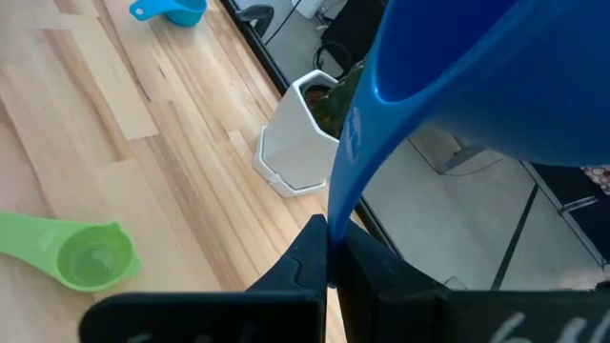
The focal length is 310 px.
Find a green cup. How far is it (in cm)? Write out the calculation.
Position in the image: (81, 252)
Edge pixels: (65, 286), (71, 222)
Apparent span = sqrt((71 - 65)^2 + (286 - 222)^2) = 64 px
Physical span: about 5.6 cm
Distance = focal length * physical span / apparent span = 310 * 5.6 / 64 = 27.1 cm
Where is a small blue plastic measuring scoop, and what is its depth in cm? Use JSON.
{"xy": [181, 17], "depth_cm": 50.9}
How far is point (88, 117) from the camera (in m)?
0.361
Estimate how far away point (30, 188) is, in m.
0.296
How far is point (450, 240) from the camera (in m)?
2.304
